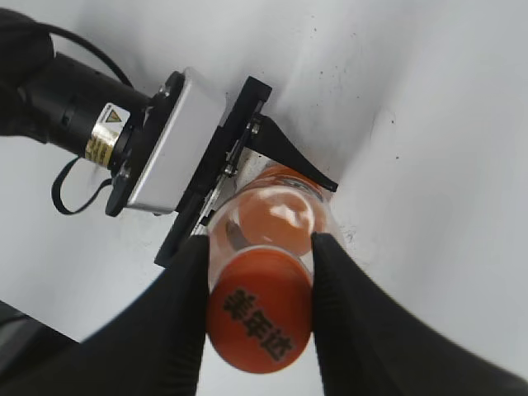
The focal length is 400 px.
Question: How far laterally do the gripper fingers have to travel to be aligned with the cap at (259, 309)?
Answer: left: 0.1cm

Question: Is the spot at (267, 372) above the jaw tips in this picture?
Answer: no

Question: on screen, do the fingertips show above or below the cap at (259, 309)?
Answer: above

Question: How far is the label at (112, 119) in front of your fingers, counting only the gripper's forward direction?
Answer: 14.4cm

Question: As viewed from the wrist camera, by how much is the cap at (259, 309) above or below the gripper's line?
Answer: down: 0.2cm

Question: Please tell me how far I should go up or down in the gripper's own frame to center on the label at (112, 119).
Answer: up: 0.6cm

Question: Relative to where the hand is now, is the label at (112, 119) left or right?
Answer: left

